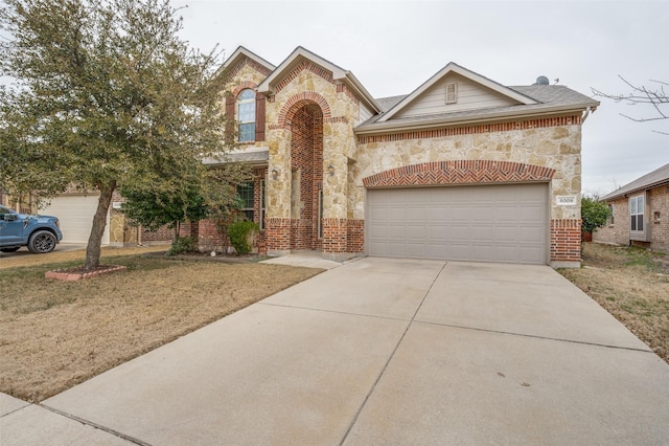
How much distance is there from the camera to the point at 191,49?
748 cm

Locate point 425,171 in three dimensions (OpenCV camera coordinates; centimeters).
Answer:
(272, -154, 952)

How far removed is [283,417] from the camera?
2.26m

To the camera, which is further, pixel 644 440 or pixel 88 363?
pixel 88 363

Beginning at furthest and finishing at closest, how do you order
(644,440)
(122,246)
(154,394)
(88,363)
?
1. (122,246)
2. (88,363)
3. (154,394)
4. (644,440)

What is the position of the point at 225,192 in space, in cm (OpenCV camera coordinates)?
(-290, -82, 850)

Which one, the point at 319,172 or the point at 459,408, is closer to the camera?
the point at 459,408

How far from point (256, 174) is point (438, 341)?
9294 millimetres

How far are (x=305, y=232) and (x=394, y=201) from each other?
3.43 meters

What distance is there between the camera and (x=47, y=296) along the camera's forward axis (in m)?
5.43

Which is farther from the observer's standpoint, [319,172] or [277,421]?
[319,172]

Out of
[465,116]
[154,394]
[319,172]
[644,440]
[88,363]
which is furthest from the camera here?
[319,172]

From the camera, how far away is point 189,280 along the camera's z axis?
6.79 meters

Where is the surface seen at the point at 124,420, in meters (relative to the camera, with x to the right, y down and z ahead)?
(-1.47, 1.38, 2.24)

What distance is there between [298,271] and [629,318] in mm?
5853

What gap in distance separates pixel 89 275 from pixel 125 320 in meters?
3.79

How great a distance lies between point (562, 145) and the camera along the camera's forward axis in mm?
8273

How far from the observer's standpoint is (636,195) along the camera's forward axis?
1574cm

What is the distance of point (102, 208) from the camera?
7.63 meters

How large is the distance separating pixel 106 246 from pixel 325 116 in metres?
11.7

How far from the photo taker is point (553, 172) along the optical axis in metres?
8.34

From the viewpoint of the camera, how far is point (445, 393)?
2559 mm

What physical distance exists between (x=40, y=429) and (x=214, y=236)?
988 centimetres
